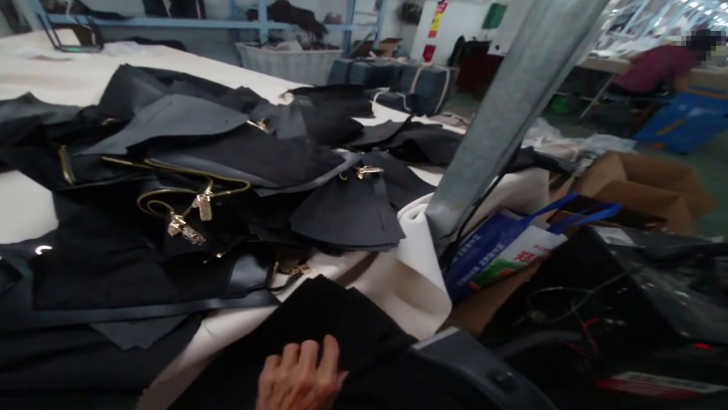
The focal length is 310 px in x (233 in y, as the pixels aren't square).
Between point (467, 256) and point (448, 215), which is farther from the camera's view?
point (467, 256)

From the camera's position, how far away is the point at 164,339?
0.263 meters

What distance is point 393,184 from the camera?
24.63 inches

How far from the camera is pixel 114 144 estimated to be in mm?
429

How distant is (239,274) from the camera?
338 millimetres

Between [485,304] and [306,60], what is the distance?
3438 mm

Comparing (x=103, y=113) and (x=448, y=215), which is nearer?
(x=448, y=215)

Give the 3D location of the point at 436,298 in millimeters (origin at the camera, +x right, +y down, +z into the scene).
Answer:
(101, 173, 419)

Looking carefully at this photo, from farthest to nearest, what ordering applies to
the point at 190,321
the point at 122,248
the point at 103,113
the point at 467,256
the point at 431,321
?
the point at 467,256 > the point at 103,113 > the point at 431,321 > the point at 122,248 > the point at 190,321

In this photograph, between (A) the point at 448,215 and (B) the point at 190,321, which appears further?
(A) the point at 448,215

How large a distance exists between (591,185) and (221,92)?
177.8cm

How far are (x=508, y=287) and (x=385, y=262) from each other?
642 millimetres

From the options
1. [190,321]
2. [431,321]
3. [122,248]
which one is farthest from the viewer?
[431,321]

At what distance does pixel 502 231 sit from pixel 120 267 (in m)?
0.863

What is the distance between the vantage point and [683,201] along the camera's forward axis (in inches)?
57.88

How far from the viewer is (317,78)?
11.765 ft

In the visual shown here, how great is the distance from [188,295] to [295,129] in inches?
21.02

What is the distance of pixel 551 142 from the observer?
6.071ft

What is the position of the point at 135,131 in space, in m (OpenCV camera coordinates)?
(-0.349, -0.148, 0.468)

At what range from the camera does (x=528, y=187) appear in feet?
3.285

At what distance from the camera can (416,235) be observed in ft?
1.450

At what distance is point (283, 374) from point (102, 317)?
0.194 meters

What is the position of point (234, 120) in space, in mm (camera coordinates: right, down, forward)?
(-231, -196, 560)
